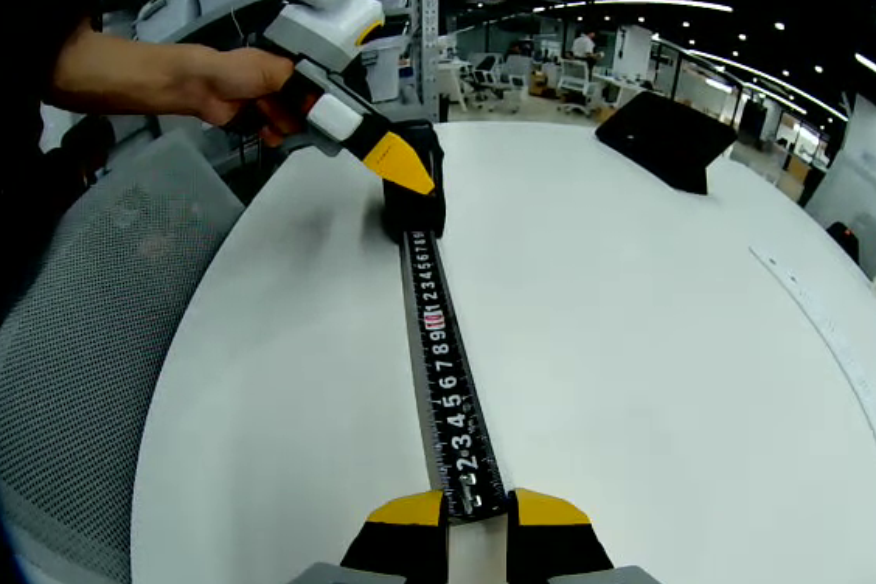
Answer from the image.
The tape measure located at <452, 421> appears at a camera distance of 132 millimeters.
The true width of the tape measure located at <452, 421> is 26 millimeters.
